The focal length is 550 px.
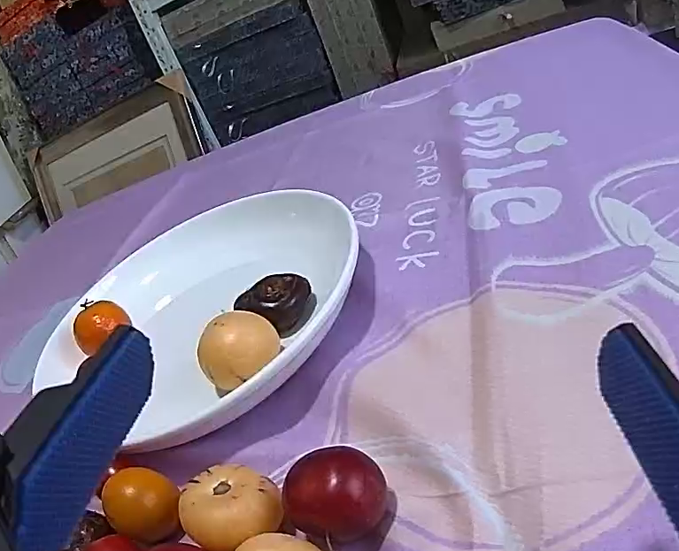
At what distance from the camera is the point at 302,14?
1287 mm

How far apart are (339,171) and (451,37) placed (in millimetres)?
902

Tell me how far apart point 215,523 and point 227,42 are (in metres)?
1.38

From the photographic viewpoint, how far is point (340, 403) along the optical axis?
0.891ft

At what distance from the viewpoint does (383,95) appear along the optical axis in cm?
66.3

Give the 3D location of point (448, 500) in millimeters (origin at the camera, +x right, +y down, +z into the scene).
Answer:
(41, 91, 201)

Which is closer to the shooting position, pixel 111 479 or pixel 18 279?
pixel 111 479

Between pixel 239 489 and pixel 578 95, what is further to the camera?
pixel 578 95

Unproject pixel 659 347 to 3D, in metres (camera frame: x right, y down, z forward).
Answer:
(0.138, 0.037, 0.209)

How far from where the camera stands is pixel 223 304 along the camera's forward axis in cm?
38.4

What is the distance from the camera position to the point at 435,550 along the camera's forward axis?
0.19 m

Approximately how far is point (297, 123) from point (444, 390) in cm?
54.5

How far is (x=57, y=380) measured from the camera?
350 mm

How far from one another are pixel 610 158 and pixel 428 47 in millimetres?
1109

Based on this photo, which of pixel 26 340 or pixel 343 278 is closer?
pixel 343 278

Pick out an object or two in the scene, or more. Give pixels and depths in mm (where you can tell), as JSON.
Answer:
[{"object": "dark water chestnut", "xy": [279, 297]}, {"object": "pale yellow loquat", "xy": [238, 349], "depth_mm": 282}, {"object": "mandarin", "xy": [99, 325]}, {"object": "white oval plate", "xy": [171, 429], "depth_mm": 249}]

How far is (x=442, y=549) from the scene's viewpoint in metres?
0.18

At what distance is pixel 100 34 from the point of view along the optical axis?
1.42 metres
